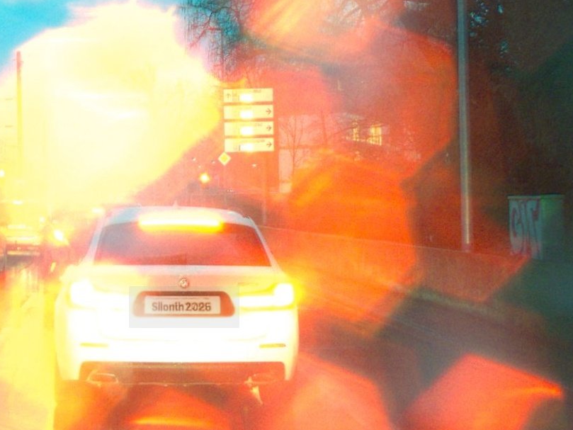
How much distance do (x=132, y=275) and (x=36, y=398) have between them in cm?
103

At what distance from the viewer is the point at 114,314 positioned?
7.71 metres

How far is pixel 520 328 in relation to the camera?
45.3 ft

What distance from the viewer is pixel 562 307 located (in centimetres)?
1255

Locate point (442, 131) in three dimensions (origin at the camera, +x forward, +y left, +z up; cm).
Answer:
(2137, -280, 146)

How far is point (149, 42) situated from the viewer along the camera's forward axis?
4045 cm

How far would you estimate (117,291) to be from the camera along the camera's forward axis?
7724 millimetres

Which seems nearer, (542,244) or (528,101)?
(528,101)

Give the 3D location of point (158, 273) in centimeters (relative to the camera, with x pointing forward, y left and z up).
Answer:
(780, 88, -38)

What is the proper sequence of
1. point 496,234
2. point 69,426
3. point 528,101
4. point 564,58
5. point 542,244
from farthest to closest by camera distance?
point 496,234 → point 542,244 → point 528,101 → point 564,58 → point 69,426

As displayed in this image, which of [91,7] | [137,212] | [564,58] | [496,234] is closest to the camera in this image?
[137,212]

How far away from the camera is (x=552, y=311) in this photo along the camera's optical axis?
12807mm

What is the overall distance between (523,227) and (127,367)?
10116mm

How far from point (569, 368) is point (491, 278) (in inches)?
163

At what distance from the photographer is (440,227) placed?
899 inches

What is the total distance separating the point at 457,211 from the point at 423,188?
260 centimetres

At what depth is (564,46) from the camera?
13588mm

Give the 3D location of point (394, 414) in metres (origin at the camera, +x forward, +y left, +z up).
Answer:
(8.06, -0.73, -1.31)

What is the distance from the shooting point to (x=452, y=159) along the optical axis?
21390mm

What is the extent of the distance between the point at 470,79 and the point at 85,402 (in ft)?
37.3

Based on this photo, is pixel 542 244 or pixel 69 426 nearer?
pixel 69 426

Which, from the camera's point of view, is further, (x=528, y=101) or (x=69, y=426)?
(x=528, y=101)

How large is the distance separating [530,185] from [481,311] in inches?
198
